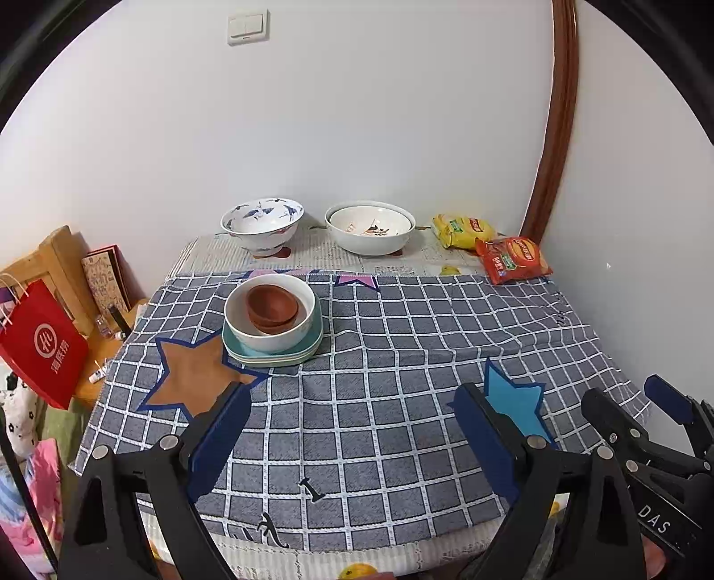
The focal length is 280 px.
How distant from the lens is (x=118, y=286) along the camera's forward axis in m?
0.606

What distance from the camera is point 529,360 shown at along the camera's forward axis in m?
0.379

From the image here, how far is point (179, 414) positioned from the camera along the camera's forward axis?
28.6cm

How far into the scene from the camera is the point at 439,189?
645 millimetres

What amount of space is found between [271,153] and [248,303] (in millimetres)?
402

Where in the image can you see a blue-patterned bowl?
[263,226]

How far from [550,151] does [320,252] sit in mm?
716

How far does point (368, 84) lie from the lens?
1.486 ft

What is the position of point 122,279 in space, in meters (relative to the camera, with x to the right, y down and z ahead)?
(-0.712, -0.096, 0.624)

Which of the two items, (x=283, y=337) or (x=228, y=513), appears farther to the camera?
(x=283, y=337)

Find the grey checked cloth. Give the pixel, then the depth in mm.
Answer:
(402,356), 364 mm

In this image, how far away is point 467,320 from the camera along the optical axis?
449mm

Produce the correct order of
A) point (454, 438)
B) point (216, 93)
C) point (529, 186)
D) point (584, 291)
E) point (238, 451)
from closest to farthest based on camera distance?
point (238, 451), point (454, 438), point (216, 93), point (584, 291), point (529, 186)

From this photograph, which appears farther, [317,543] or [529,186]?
[529,186]

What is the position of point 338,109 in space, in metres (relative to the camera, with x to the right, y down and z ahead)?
(-0.033, -0.444, 0.488)

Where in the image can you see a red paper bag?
[42,343]

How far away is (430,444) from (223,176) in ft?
2.215

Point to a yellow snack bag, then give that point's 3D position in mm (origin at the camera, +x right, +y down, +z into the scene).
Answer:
(461,229), at (259, -191, 599)

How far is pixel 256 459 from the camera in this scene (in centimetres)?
26.2

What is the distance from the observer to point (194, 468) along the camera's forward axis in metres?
0.061

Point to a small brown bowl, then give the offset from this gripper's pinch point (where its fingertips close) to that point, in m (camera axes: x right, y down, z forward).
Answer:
[271, 307], offset (-0.113, -0.039, 0.245)

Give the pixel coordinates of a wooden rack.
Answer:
(53, 258)

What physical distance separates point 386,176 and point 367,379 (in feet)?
1.622
